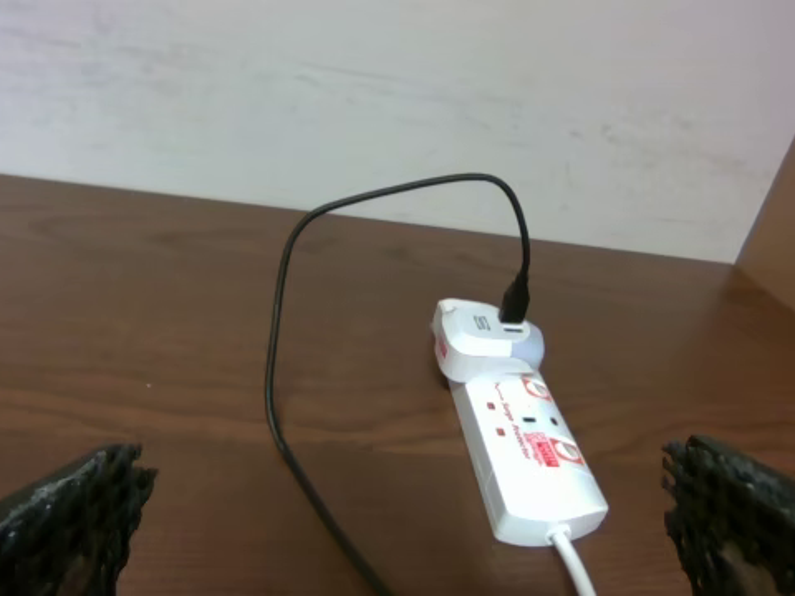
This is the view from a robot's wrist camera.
From the fingertips, the distance to the long thin black charger comes to 27.2 cm.
